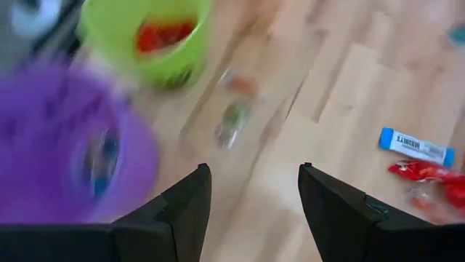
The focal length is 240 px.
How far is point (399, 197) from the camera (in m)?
0.314
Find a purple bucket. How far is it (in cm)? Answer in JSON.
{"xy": [60, 109], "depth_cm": 29.5}
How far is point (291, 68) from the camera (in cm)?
37.0
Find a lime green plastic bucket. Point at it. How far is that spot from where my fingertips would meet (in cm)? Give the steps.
Where the fingertips would meet: at (256, 174), depth ≈ 11.0 cm
Lime green plastic bucket: at (112, 17), depth ≈ 31.0 cm
Ahead = object depth - fingertip depth = 31.0 - 11.0 = 20.0 cm
Right of the fingertips ≈ -17.3 cm
Down from the fingertips ≈ -17.3 cm
Straight-line distance = sqrt(ahead^2 + right^2 + down^2) = sqrt(20.0^2 + (-17.3)^2 + (-17.3)^2) = 31.6 cm
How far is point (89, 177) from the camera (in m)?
0.327
